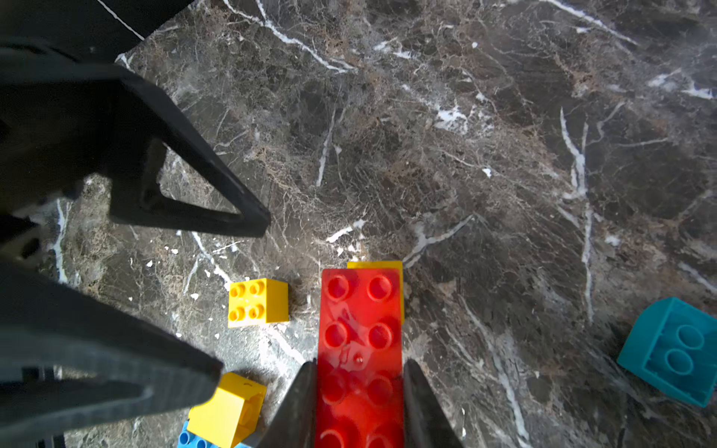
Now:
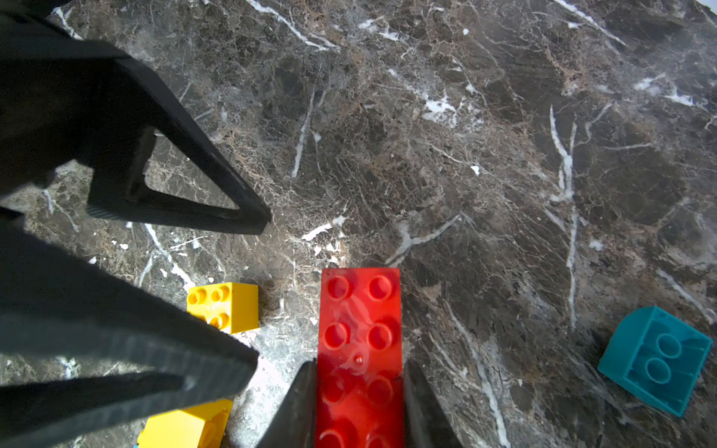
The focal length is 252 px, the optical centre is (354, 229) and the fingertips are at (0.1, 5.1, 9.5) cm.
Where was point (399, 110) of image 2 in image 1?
[413, 121]
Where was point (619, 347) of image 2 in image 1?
[638, 339]
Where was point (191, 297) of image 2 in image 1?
[232, 291]
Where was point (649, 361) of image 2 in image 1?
[669, 352]
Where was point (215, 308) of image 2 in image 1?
[252, 300]
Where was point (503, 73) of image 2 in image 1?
[512, 80]
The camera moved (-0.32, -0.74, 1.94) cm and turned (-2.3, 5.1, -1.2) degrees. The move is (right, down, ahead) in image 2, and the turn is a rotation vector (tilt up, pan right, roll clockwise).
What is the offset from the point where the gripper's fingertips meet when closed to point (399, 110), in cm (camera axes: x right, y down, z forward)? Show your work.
Match in image 1: (413, 121)
Lens distortion: small
With the camera's turn undone = (413, 121) rotated by (2.3, -5.1, 1.2) degrees = (393, 112)
Disparity in x = 393 − 399 = -6 px, too small to triangulate
Depth ≈ 23.0 cm
Right of the camera ≈ 4.1 cm
Down from the camera ≈ -10.2 cm
Offset = (right, down, depth) − fingertips = (4.1, -10.2, 23.0) − (0.1, 5.1, 9.5) = (4.0, -15.3, 13.5) cm
Between the fingers? no
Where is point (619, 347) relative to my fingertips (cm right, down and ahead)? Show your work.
Match in image 1: (638, 339)
Lens distortion: small
With the camera's turn undone = (638, 339) rotated by (2.3, -5.1, 1.2) degrees = (586, 323)
Disparity in x = 586 − 619 = -33 px
Pixels from centre = 586 − 354 = 232 px
Depth = (focal length × move right − pixels from centre × move ahead) ÷ disparity = (252 × (-0.32) − 232 × 1.94) ÷ (-33) = (-80.64 − 450.08) ÷ (-33) = -530.72 ÷ (-33) = 16.1 cm
Right of the camera ≈ 17.0 cm
Down from the camera ≈ 7.0 cm
Offset = (right, down, depth) − fingertips = (17.0, 7.0, 16.1) − (0.1, 5.1, 9.5) = (16.9, 1.9, 6.6) cm
Between the fingers? no
